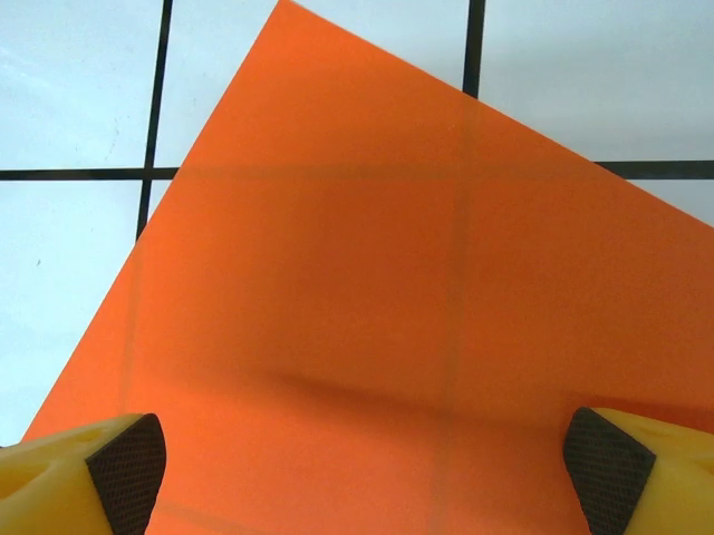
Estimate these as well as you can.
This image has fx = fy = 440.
Tell me whether the hand should shift up or down, as the wrist camera sees it, to point at the orange paper sheet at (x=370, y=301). Answer: Up.
tcp to the orange paper sheet along the approach axis, how far
No need to be exact. Say it as you would aloud. Answer: Three centimetres.
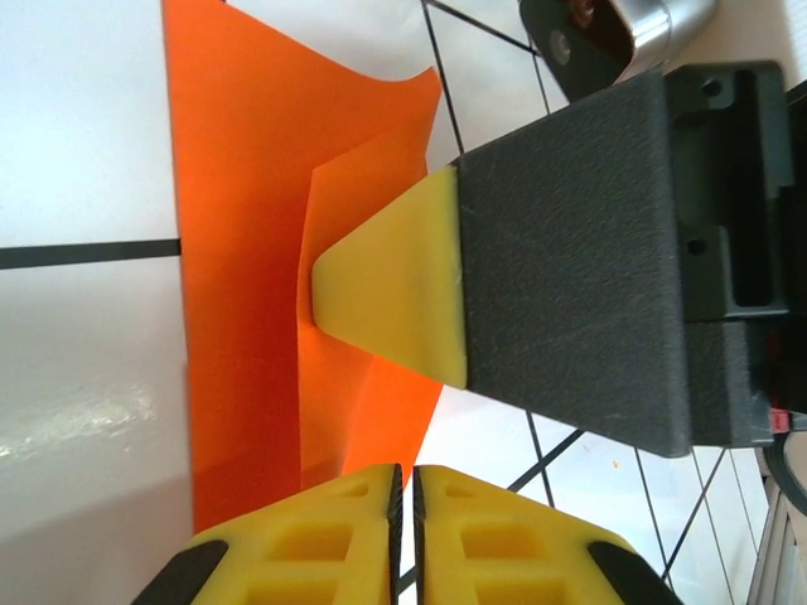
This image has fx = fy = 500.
Tell me whether the hand should shift up or down, as the wrist camera sees it, to point at the orange paper sheet at (x=267, y=112). Answer: Up.
tcp to the orange paper sheet at (x=267, y=112) along the approach axis, how far
No need to be exact. Say it as you would aloud. Answer: Eight centimetres.
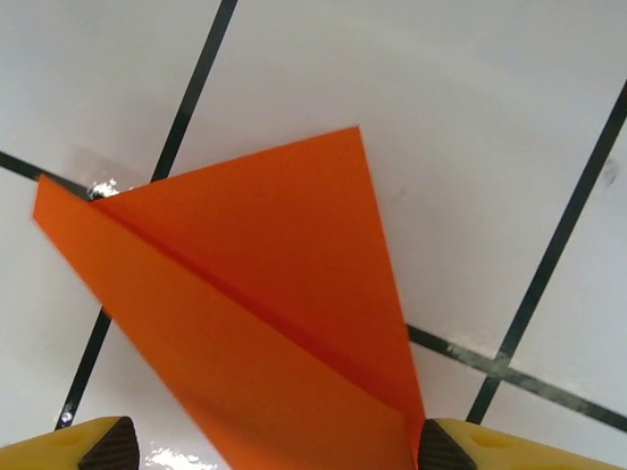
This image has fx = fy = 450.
Tell me whether the hand should shift up or down, as the wrist camera sees it, to point at the part-folded orange paper plane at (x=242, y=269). Answer: Up.
tcp to the part-folded orange paper plane along the approach axis, how far
No need to be exact. Say it as you would aloud. Answer: Three centimetres.
